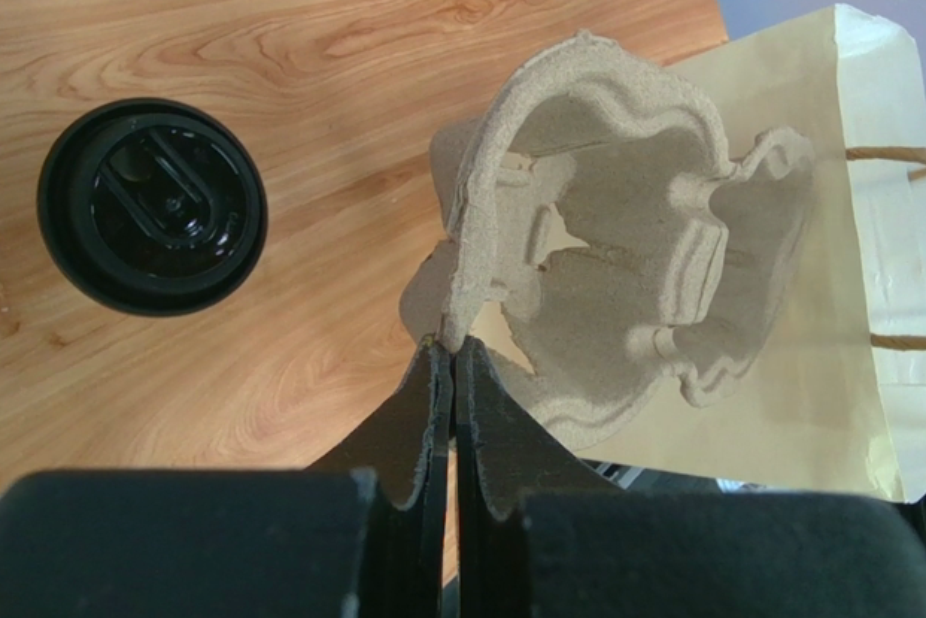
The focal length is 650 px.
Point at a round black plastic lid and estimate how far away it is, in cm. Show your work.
Position in the image: (151, 190)
Edges: (152, 99), (152, 314)
Span in the image = 314 - 99 = 215 px
True span ≈ 8.7 cm
Distance from the camera = focal length * true span / span in the image = 650 * 8.7 / 215 = 26.3 cm
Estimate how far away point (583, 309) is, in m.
0.199
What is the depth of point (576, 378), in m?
0.188
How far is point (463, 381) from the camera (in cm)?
11.4
